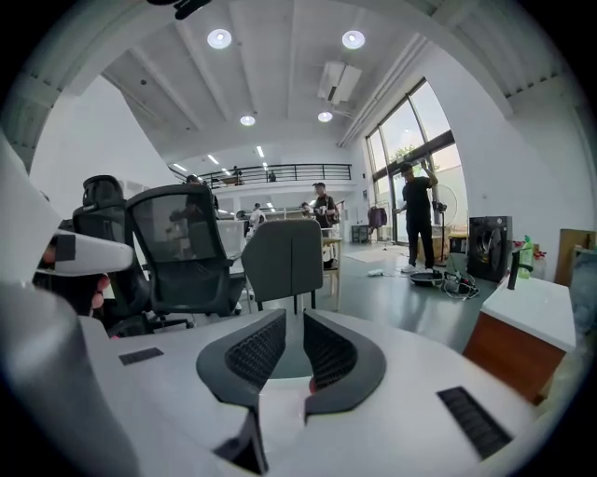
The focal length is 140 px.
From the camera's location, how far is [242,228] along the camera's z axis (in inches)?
44.87

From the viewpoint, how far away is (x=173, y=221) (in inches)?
18.35

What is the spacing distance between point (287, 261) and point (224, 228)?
70.2cm

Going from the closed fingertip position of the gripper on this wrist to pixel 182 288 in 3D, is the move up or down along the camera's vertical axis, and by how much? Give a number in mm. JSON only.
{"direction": "down", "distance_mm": 189}

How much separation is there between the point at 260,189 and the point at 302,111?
3.119m

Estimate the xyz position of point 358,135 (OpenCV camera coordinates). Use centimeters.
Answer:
(224.5, -379.0, 425.5)

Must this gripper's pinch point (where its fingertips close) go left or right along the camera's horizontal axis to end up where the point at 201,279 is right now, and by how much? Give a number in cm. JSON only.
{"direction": "left", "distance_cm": 45.1}

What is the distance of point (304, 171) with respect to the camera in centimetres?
491.9

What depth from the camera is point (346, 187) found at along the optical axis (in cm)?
502.6

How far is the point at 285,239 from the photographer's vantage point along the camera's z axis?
616mm

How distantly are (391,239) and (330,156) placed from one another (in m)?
3.751

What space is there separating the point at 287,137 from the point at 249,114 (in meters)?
1.582

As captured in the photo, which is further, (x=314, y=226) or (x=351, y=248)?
(x=351, y=248)

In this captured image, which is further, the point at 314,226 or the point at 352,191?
the point at 352,191

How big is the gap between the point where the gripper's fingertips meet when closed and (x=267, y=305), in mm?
1421

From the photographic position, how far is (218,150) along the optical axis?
4.145 metres

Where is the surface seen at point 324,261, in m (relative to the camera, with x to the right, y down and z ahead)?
(0.234, 0.200, 1.212)

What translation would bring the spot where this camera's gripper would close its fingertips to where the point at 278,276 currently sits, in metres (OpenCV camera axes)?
(-0.084, 0.127, 0.551)

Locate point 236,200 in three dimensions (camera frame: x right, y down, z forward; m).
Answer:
(-2.195, -1.366, 4.754)

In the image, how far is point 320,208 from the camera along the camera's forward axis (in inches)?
88.59

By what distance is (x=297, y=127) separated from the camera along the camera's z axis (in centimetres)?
438.1

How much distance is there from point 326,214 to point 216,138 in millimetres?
4898

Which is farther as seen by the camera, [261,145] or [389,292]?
[261,145]

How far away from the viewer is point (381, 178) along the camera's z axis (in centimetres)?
400.4

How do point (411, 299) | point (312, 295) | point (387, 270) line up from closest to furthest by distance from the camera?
point (312, 295), point (411, 299), point (387, 270)

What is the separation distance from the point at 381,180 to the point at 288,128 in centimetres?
374.8

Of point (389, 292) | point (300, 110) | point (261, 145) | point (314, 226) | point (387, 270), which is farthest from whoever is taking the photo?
point (261, 145)
